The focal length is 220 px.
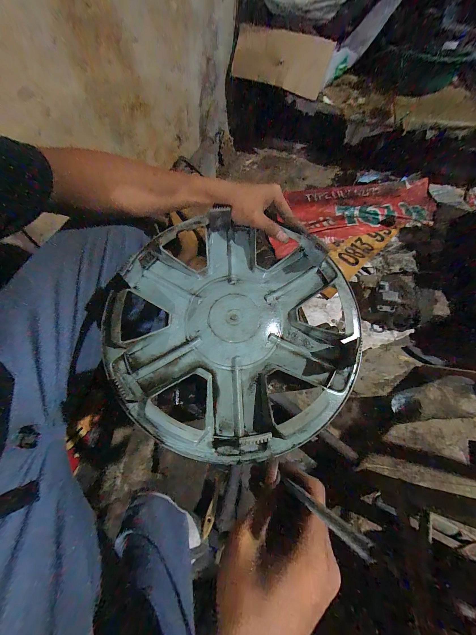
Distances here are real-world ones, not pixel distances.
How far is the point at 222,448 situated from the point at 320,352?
7.06 inches

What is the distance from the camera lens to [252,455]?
0.26 m

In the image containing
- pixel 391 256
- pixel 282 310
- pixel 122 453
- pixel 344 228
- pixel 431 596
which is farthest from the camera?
pixel 344 228

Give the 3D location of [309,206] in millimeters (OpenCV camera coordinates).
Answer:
(348, -543, 1095)

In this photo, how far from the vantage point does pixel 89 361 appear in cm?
39.3

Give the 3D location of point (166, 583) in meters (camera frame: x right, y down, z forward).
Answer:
(-0.103, 0.382, 0.322)

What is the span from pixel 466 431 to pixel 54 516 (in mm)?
990

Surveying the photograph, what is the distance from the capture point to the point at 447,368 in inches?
27.79

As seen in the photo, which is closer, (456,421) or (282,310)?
(282,310)

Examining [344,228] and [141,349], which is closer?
[141,349]

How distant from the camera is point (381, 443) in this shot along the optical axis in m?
0.66

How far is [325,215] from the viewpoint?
1.07 meters

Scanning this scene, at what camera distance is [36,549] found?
0.26m

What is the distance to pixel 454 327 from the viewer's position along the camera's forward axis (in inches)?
28.41

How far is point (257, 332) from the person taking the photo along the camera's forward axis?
326 millimetres

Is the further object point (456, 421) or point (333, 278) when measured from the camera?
point (456, 421)

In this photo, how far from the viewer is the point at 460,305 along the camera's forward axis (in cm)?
71.5

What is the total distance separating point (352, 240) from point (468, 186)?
673 millimetres

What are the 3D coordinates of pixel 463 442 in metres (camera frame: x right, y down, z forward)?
(0.650, 0.362, 0.648)

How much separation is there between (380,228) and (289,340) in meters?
1.00

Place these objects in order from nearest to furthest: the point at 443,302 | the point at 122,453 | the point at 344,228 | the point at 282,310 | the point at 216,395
the point at 216,395
the point at 282,310
the point at 122,453
the point at 443,302
the point at 344,228

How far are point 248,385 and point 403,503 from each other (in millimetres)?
582

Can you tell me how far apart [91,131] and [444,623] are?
49.46 inches
